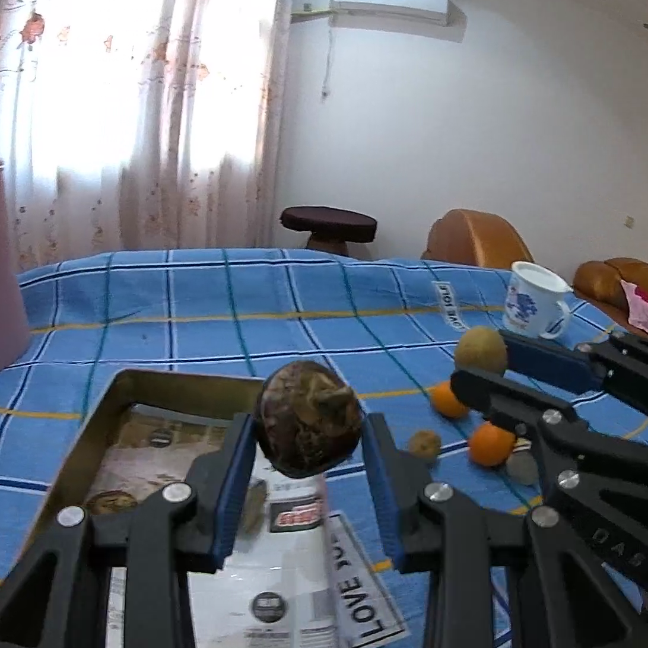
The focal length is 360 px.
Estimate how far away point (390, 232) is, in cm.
253.3
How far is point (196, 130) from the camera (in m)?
1.489
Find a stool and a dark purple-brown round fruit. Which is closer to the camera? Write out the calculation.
Stool: pixel (328, 226), depth ~ 207.6 cm
Dark purple-brown round fruit: pixel (308, 423), depth ~ 11.0 cm
Comparison: 11.0 < 207.6
Closer: dark purple-brown round fruit
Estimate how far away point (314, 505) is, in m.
0.214
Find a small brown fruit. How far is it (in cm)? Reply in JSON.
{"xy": [424, 444], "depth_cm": 25.1}
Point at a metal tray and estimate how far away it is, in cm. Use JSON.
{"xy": [105, 419], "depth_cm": 22.4}
